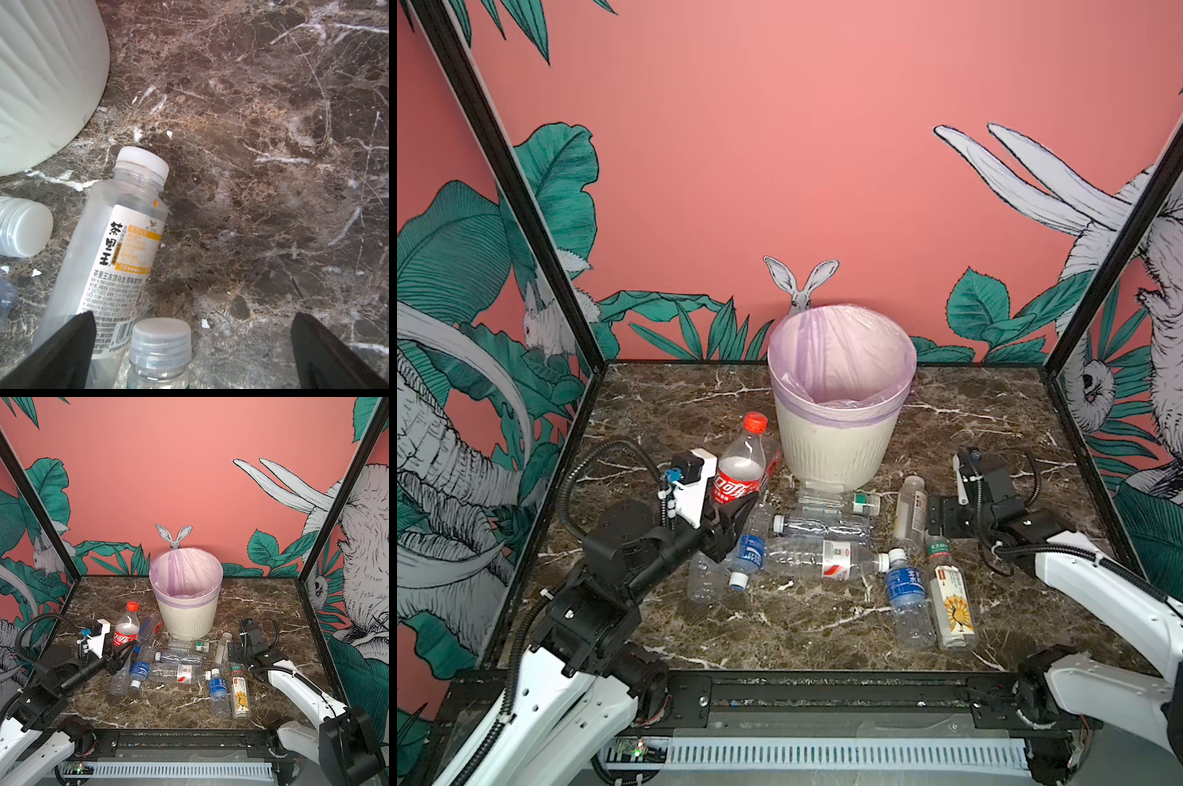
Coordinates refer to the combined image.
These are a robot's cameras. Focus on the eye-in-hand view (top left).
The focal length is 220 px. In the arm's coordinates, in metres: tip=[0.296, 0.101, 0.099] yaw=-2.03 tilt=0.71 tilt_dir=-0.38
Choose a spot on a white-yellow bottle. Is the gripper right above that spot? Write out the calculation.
White-yellow bottle: pixel (119, 255)
Spot straight below the gripper: (196, 293)
Offset right in the image ≈ -0.045 m
Offset up in the image ≈ 0.028 m
Image right, in the arm's axes = (cos(yaw), sin(yaw)) = (cos(-2.03), sin(-2.03)) = (-0.443, -0.896)
Image up, in the arm's axes = (-sin(yaw), cos(yaw)) = (0.896, -0.443)
Move = offset right × image right + offset up × image up = -0.045 × (-0.443, -0.896) + 0.028 × (0.896, -0.443) = (0.045, 0.028) m
Target = tip + move = (0.296, 0.101) + (0.045, 0.028) = (0.341, 0.129) m
Length of the move = √(0.045² + 0.028²) = 0.053 m
Lined up (within 0.02 m)? 0.053 ≥ 0.02, so no
